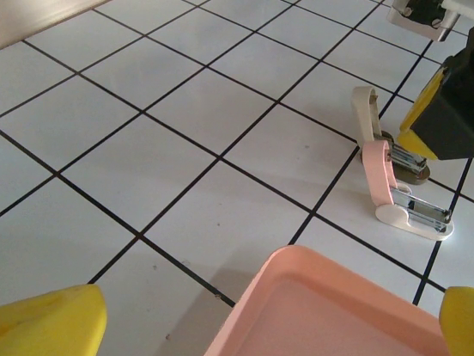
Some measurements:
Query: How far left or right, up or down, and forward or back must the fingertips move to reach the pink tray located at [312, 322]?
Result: Right by 29 millimetres, down by 120 millimetres and forward by 96 millimetres
